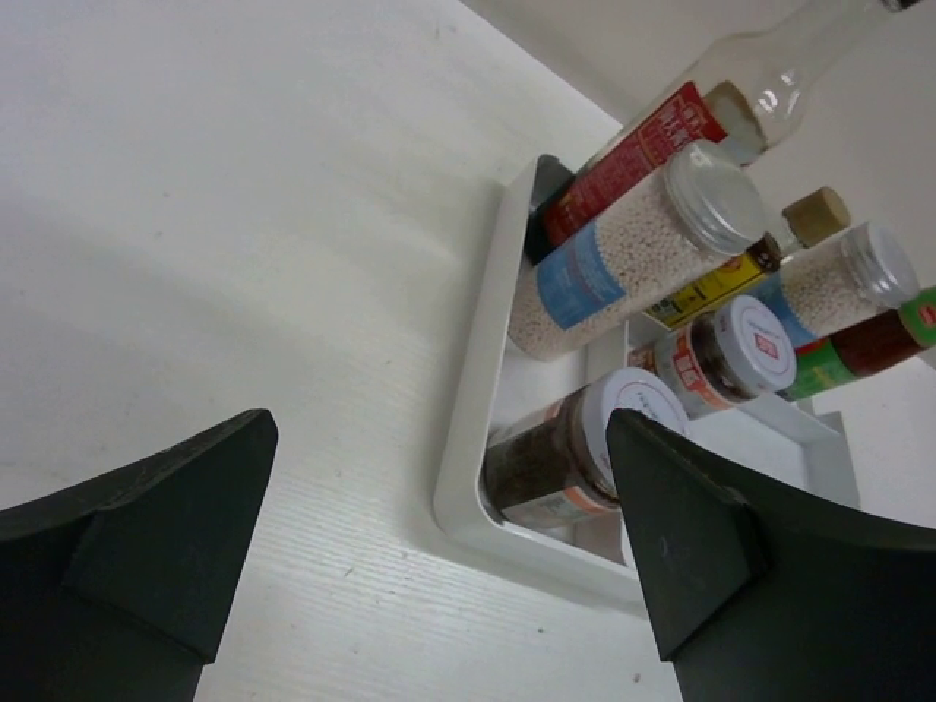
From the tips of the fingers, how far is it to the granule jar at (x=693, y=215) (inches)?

About 7.0 inches.

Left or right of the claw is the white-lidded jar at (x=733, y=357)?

Right.

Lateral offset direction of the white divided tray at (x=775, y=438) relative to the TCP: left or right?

Right.

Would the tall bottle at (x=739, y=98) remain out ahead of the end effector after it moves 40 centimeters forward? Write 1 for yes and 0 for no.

0

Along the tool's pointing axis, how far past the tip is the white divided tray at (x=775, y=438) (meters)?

About 0.175 meters.

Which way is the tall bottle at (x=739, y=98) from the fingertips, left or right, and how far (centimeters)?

Right by 14.6 centimeters.

